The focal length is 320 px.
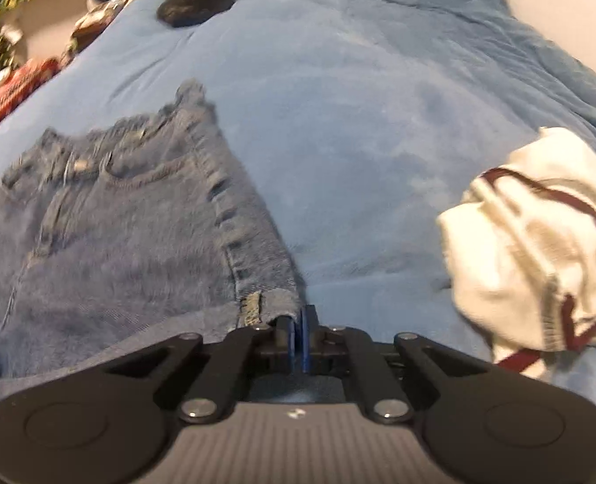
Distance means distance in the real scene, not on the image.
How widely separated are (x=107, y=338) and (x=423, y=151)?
325mm

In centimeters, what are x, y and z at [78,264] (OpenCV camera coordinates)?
(-19.2, 2.0, 24.0)

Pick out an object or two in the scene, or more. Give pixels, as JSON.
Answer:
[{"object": "blanket", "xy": [352, 120]}]

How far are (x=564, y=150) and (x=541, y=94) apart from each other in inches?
22.06

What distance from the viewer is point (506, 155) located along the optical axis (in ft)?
1.00

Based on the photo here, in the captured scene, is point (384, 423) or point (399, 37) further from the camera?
point (399, 37)

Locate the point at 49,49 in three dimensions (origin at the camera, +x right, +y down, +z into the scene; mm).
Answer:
(-1910, -1479, 1645)

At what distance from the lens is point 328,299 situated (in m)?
0.21

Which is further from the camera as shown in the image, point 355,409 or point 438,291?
point 438,291

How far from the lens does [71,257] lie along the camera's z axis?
0.24m

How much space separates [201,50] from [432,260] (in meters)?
0.64

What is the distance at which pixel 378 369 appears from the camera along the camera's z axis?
7.3 centimetres

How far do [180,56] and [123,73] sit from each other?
5.41 inches

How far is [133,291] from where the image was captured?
0.734 feet

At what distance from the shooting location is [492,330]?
17.8cm

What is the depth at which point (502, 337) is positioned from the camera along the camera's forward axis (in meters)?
0.18

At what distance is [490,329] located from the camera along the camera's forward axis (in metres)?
0.18

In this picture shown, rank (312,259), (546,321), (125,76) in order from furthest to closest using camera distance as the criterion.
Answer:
(125,76) > (312,259) > (546,321)
